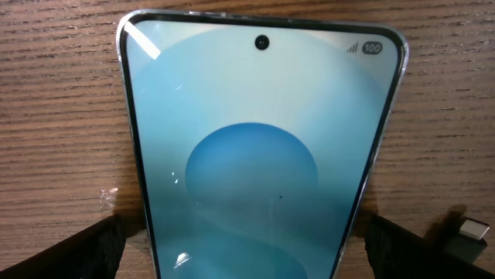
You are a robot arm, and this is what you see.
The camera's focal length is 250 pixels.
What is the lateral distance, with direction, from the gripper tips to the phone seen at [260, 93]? 0.4 cm to the right
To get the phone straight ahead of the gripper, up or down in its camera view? up
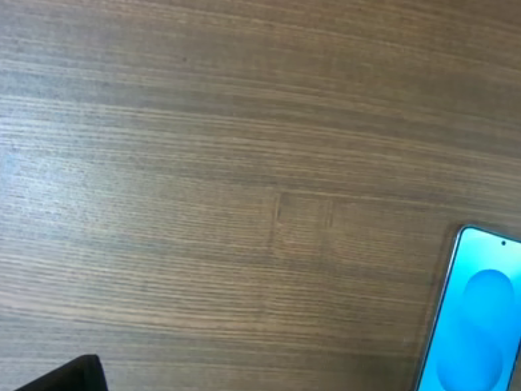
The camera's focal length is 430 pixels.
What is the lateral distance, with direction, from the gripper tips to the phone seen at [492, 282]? 12.5 cm to the right
